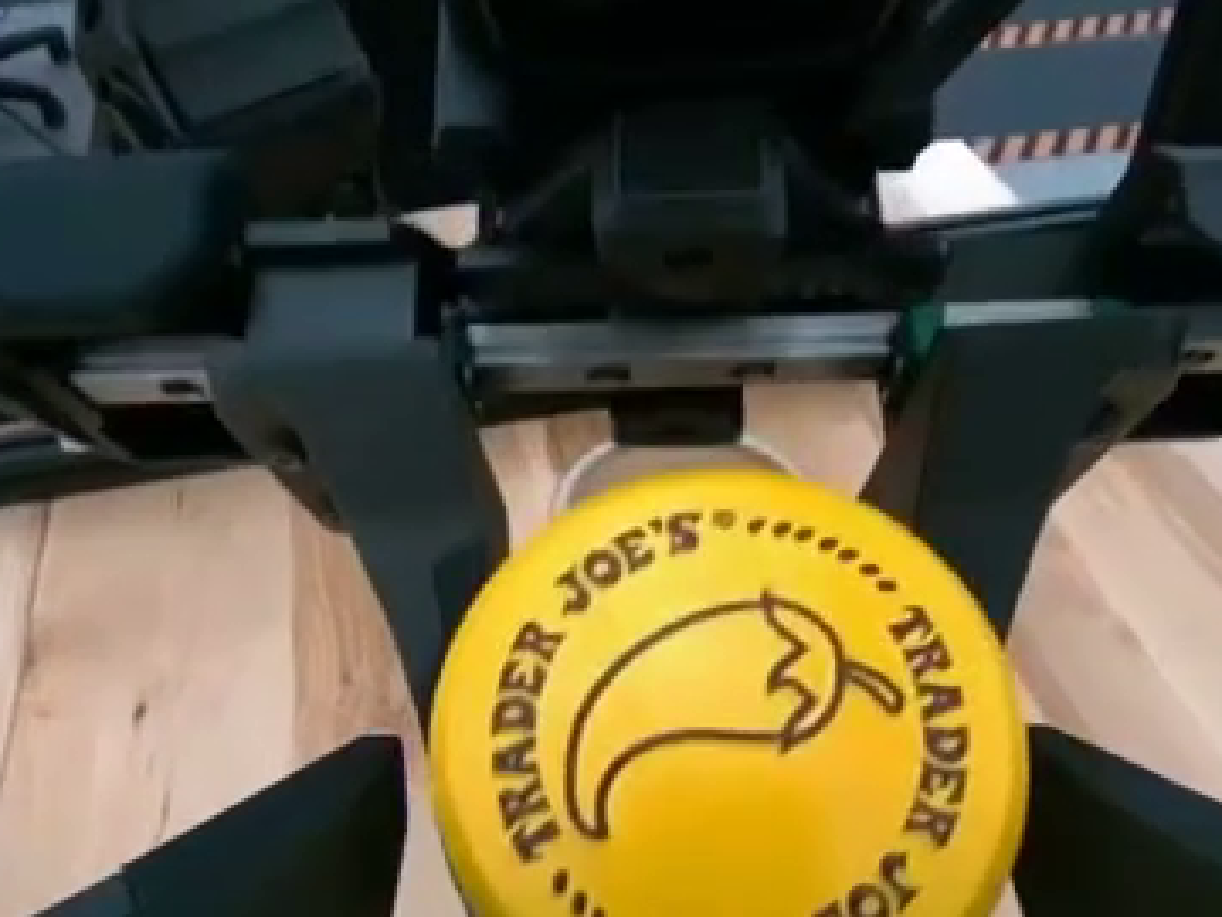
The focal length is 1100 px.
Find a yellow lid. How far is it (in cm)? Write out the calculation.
Pixel: (731, 765)
Endpoints: (445, 838), (1015, 696)
Size in pixels = sqrt((1015 - 445)**2 + (838 - 696)**2) = 587 px
Actual size ~ 4.6 cm
Distance = focal length * actual size / size in pixels = 1100 * 4.6 / 587 = 8.6 cm
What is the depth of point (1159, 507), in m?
0.394
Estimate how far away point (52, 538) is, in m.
0.403
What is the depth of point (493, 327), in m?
0.149
